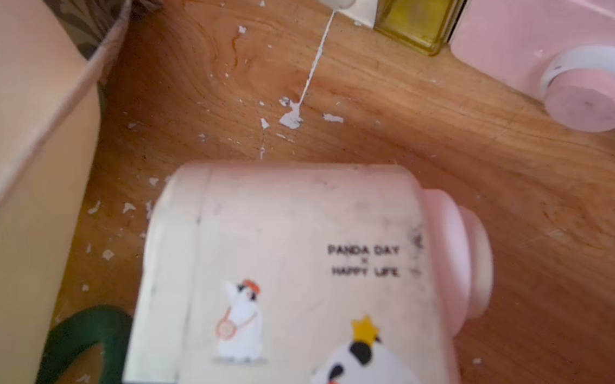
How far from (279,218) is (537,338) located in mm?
132

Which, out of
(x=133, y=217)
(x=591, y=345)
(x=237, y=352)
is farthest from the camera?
(x=133, y=217)

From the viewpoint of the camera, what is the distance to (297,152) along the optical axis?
0.581 ft

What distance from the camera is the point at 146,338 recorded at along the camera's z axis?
0.065 m

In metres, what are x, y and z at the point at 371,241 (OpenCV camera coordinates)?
(0.013, 0.009, 0.073)

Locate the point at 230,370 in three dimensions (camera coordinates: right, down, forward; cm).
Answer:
(-1.3, 2.8, 6.2)

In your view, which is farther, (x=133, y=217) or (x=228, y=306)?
(x=133, y=217)

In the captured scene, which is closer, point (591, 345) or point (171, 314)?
point (171, 314)

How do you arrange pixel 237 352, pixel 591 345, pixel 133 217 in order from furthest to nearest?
pixel 133 217 > pixel 591 345 > pixel 237 352

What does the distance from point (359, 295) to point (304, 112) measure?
12.7cm

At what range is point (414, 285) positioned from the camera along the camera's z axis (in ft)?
0.229

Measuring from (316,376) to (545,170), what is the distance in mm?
150

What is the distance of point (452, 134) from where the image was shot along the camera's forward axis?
17.2cm

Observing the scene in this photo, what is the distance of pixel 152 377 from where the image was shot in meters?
0.062

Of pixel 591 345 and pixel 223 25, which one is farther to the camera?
pixel 223 25

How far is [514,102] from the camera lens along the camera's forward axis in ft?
0.566

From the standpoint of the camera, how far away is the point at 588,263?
0.153 m

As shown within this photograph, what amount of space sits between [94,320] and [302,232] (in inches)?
4.90

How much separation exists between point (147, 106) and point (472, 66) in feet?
0.545

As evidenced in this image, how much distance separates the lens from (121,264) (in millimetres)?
171

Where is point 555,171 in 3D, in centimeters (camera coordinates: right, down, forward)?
(10.8, -0.9, 16.3)

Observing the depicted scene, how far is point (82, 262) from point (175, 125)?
76 millimetres

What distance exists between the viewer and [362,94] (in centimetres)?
18.1
